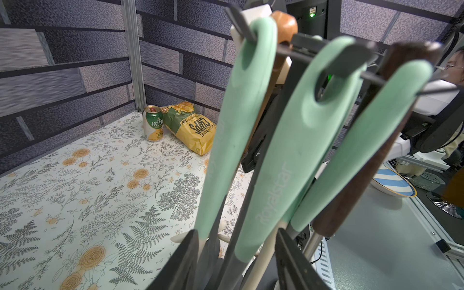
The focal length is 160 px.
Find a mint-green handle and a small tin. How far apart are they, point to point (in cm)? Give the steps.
Mint-green handle: at (232, 141), depth ≈ 7.4 cm
Small tin: at (152, 112), depth ≈ 56.8 cm
Difference in the image plane ≈ 30.4 cm
Depth difference = 56.8 - 7.4 = 49.4 cm
Straight-line distance = √(difference in the image plane² + depth difference²) = √(30.4² + 49.4²) = 58.0 cm
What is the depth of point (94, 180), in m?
0.446
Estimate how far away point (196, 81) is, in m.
0.703
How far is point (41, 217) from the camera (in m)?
0.354
